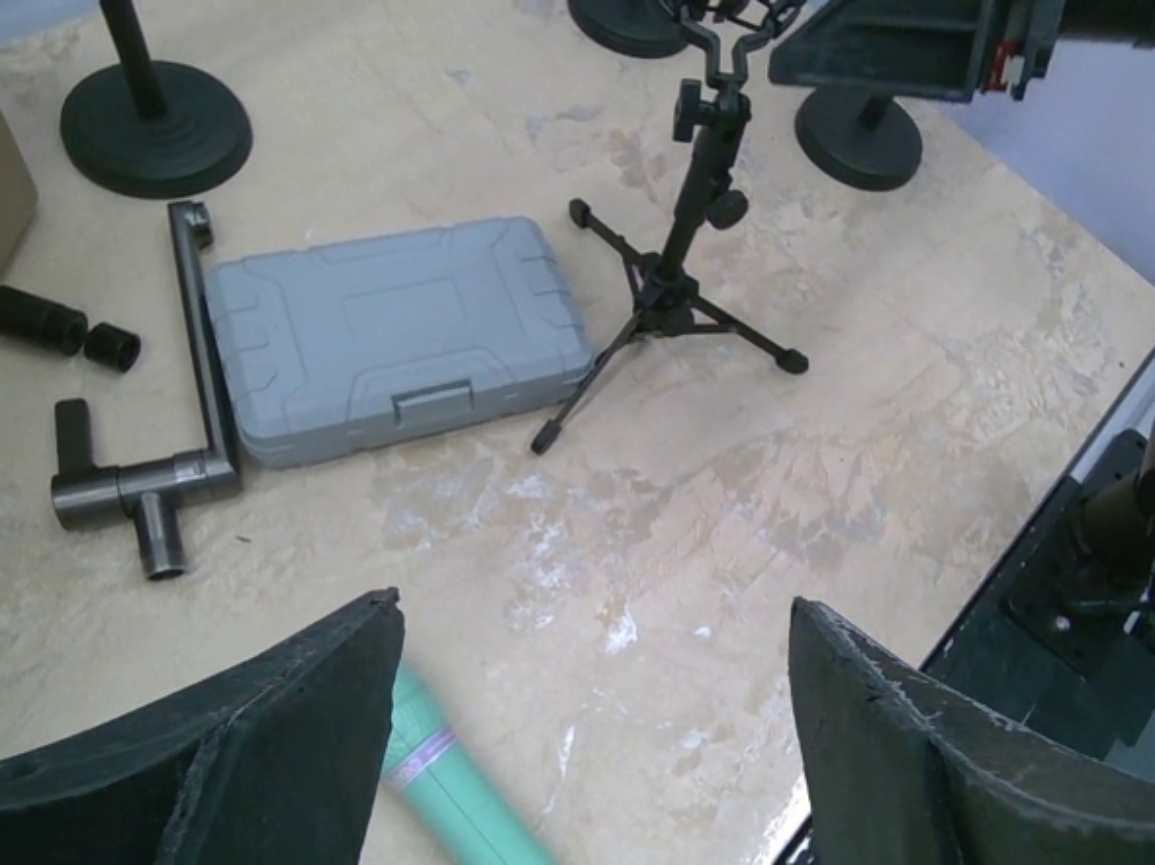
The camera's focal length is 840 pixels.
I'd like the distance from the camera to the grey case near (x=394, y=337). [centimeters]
I'd estimate 46 cm.
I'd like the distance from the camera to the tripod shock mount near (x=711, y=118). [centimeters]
I'd estimate 39 cm.
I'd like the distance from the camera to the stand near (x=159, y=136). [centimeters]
I'd estimate 52 cm.
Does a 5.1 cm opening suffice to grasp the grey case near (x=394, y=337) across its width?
no
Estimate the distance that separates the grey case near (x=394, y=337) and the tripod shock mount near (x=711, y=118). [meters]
Approximately 0.20 m.
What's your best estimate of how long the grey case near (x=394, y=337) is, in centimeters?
About 19 cm.
